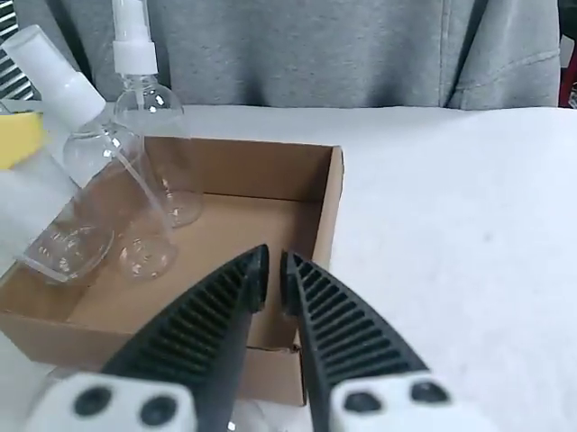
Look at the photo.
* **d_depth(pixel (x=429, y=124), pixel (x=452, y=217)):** 4.9 inches
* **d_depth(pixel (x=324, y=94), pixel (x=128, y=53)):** 9.1 inches
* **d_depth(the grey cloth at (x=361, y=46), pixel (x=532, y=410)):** 9.1 inches
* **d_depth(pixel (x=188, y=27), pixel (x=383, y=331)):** 13.3 inches
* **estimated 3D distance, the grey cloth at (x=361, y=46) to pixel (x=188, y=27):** 7.3 inches
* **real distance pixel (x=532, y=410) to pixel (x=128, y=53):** 12.1 inches
